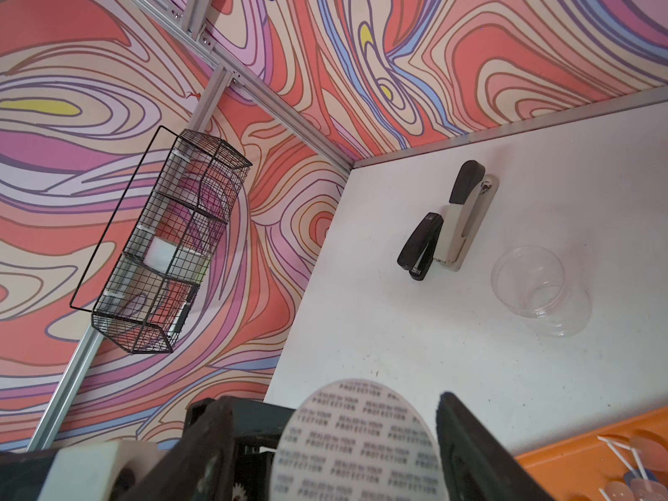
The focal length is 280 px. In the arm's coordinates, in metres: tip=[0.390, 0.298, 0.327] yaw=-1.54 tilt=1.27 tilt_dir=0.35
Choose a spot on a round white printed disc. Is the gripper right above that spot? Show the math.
Round white printed disc: at (358, 449)
Spot straight below the gripper: (339, 410)
Gap right in the picture ≈ 0.008 m
Gap up in the picture ≈ -0.011 m
Picture right, in the arm's axes = (cos(yaw), sin(yaw)) = (cos(-1.54), sin(-1.54)) = (0.031, -1.000)
Picture up, in the arm's axes = (-sin(yaw), cos(yaw)) = (1.000, 0.031)
Move = gap right * picture right + gap up * picture up = 0.008 * (0.031, -1.000) + (-0.011) * (1.000, 0.031) = (-0.011, -0.008) m
New position = tip + move = (0.390, 0.298) + (-0.011, -0.008) = (0.379, 0.290) m
Distance to move = sqrt((-0.011)^2 + (-0.008)^2) = 0.014 m
Lined up (within 0.02 m)? 0.014 < 0.02, so yes
